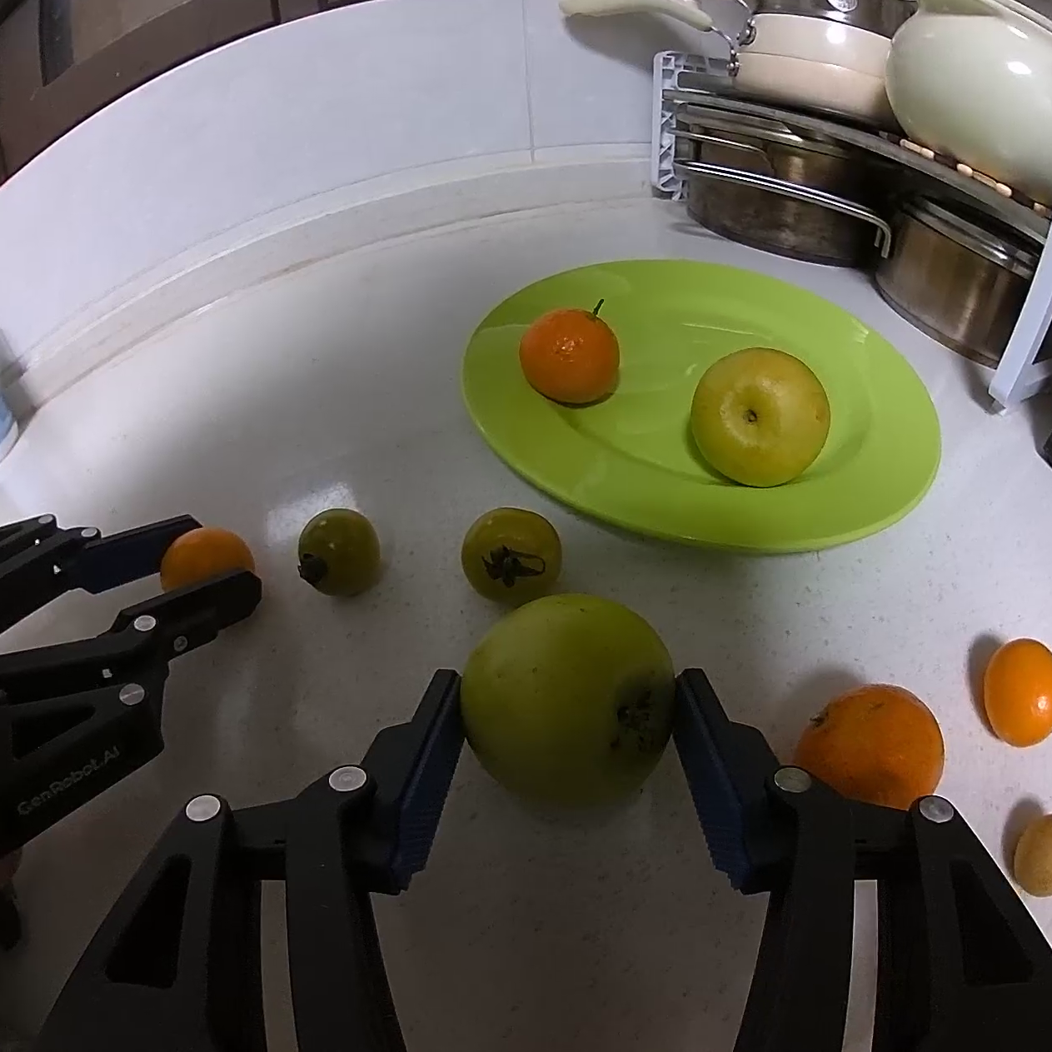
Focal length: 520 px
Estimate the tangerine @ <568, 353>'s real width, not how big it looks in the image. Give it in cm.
4.1 cm
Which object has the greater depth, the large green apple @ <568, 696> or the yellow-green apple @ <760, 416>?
the yellow-green apple
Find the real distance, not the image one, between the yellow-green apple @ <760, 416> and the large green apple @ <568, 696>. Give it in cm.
10.8 cm
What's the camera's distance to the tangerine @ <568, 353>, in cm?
18.8 cm
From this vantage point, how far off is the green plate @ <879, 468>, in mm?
172 mm
